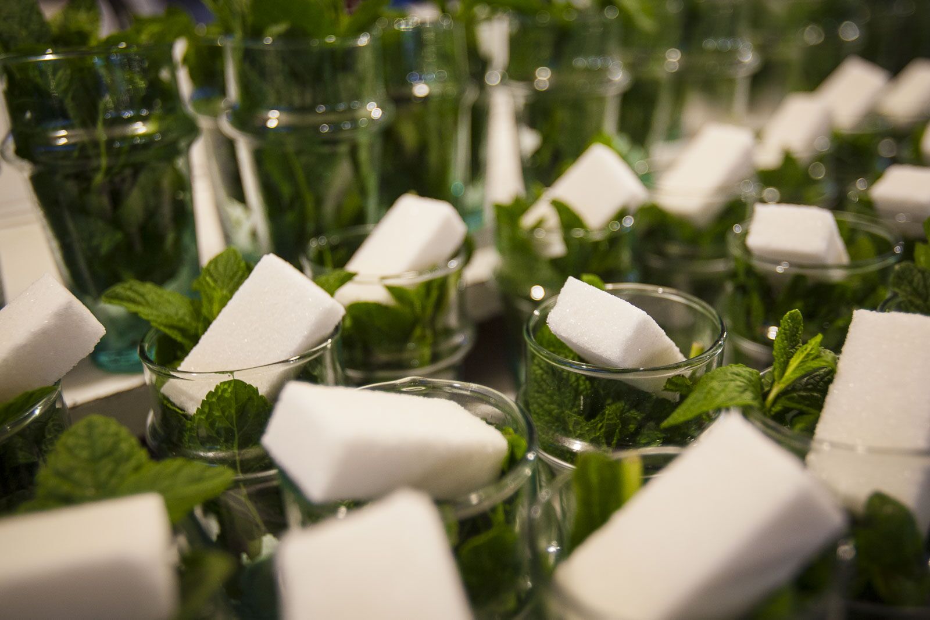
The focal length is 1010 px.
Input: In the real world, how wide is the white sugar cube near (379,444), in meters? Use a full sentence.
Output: To grasp the white sugar cube near (379,444), the gripper must open about 0.024 m.
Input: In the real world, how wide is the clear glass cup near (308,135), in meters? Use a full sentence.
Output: To grasp the clear glass cup near (308,135), the gripper must open about 0.060 m.
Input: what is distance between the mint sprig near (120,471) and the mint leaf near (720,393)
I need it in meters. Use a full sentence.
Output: The segment joining the mint sprig near (120,471) and the mint leaf near (720,393) has a length of 0.148 m.
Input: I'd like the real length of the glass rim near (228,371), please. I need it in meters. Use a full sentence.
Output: The true length of the glass rim near (228,371), not its pixel size, is 0.054 m.
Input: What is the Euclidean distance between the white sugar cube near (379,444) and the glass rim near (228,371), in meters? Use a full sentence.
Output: As the crow flies, the white sugar cube near (379,444) to the glass rim near (228,371) is 0.068 m.
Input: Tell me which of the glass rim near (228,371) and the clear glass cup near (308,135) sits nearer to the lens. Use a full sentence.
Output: Weighing the glass rim near (228,371) against the clear glass cup near (308,135) for camera distance, the nearer is the glass rim.
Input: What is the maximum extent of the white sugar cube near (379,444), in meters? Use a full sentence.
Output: Based on the photo, the length of the white sugar cube near (379,444) is estimated at 0.055 m.
